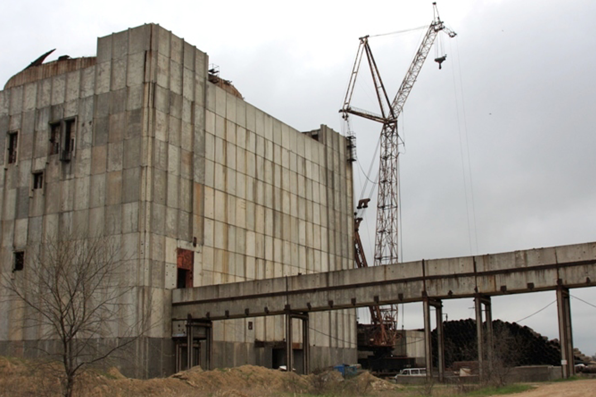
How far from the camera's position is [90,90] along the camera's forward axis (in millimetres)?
49659

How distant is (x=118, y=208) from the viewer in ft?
152

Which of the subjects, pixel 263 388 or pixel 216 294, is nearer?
pixel 263 388

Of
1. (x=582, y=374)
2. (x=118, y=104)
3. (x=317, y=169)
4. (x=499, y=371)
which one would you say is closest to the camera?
(x=499, y=371)

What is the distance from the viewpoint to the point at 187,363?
1799 inches

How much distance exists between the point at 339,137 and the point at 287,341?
30.6 m

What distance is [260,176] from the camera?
5758cm

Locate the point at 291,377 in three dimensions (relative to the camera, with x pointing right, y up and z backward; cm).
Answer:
(-34, -930, -3701)

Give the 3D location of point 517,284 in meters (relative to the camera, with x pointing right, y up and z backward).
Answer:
(11.33, -4.43, -36.94)

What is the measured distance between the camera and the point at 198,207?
164 feet

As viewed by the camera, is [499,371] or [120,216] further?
[120,216]

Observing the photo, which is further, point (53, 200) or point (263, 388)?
point (53, 200)

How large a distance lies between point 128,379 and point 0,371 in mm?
7318

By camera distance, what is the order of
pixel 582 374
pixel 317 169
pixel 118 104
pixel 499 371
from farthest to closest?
pixel 317 169 → pixel 118 104 → pixel 582 374 → pixel 499 371

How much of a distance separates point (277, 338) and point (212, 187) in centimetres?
1333

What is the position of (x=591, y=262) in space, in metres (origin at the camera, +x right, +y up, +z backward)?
(14.43, -3.16, -35.30)

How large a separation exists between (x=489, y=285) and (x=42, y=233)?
30164 mm

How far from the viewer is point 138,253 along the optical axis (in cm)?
4503

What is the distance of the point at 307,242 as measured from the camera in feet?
205

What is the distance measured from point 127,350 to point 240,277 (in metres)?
12.4

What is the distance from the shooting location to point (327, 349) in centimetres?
6167

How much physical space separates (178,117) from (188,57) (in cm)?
473

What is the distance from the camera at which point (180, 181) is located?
4869cm
